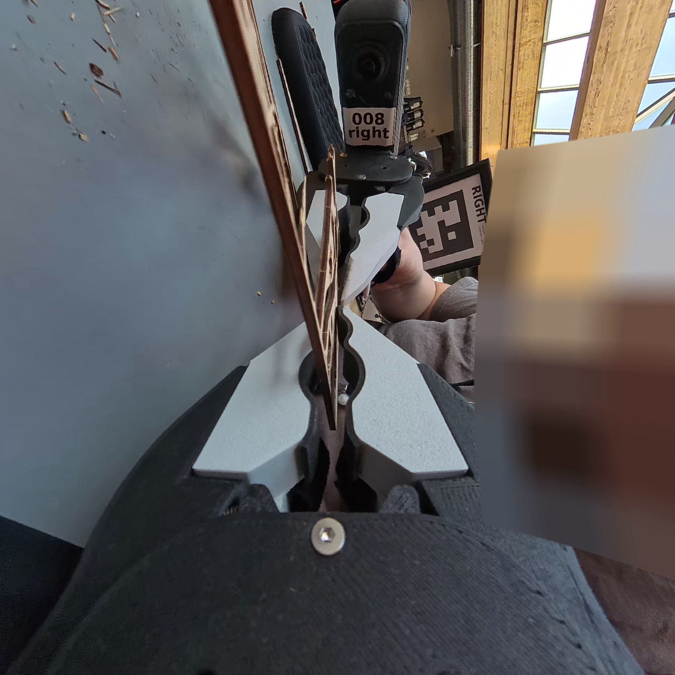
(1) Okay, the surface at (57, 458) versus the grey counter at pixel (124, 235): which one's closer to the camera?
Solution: Looks like the surface at (57, 458).
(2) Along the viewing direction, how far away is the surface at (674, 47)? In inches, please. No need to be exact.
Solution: It's roughly 143 in from the lens.
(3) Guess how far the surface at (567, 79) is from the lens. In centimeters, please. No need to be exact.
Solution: I'd say 443 cm.
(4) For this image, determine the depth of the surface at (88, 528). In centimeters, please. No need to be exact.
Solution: Around 7 cm.
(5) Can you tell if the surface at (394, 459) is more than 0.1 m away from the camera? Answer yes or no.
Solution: no
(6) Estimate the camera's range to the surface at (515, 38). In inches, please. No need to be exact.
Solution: Close to 177 in.
